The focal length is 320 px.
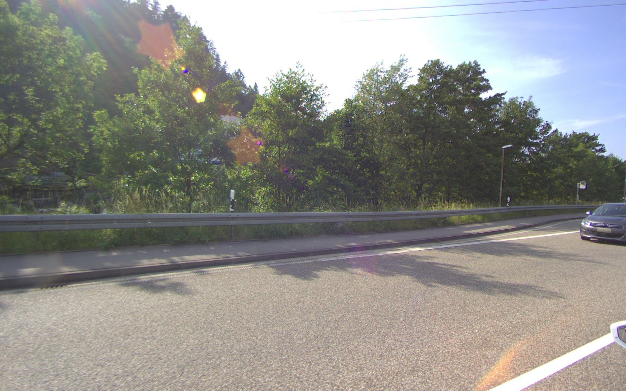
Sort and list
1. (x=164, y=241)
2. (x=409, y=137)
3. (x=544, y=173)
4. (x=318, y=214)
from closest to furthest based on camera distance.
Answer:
1. (x=164, y=241)
2. (x=318, y=214)
3. (x=409, y=137)
4. (x=544, y=173)

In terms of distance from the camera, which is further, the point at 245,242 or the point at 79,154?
the point at 79,154

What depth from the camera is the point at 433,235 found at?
1098cm

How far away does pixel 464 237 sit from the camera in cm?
1152

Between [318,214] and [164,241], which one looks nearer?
[164,241]

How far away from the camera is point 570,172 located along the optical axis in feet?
120

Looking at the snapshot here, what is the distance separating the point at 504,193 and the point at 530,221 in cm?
646

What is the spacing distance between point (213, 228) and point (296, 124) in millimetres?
7682

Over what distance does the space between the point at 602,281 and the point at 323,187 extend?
39.3 feet

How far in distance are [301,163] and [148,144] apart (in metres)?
5.73

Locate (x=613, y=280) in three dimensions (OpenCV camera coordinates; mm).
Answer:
(5647, 1498, 6085)

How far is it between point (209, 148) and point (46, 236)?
197 inches

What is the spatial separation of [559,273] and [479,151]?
72.7 feet

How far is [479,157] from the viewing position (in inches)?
985

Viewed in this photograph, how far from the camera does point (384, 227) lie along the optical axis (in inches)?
460

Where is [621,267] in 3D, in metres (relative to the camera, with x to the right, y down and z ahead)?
(6.82, 1.50, 7.13)

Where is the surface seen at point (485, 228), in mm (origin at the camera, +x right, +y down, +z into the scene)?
(7377, 1264, 13927)

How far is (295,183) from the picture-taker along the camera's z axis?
50.7 ft

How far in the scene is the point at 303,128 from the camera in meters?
14.8

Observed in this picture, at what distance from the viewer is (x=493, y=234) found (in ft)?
41.8

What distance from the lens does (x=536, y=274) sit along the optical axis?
250 inches

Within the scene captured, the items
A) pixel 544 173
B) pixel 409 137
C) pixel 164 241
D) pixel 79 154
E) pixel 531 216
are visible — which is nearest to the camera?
pixel 164 241

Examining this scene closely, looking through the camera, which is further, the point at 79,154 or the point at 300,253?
the point at 79,154
